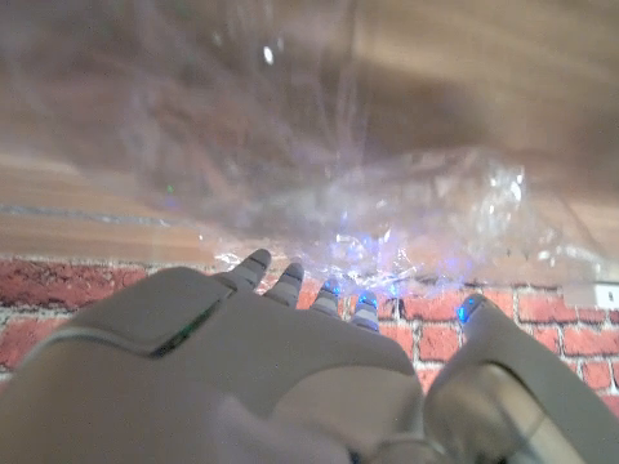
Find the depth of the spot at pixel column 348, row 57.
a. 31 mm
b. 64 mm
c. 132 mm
b.
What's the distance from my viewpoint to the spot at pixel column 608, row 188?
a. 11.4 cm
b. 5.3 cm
a.
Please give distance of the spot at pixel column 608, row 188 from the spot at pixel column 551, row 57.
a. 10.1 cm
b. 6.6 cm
a.
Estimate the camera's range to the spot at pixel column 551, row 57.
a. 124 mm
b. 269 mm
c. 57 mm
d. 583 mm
c.
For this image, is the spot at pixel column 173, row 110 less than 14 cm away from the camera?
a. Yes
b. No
a.
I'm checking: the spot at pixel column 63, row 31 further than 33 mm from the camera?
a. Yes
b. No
a.
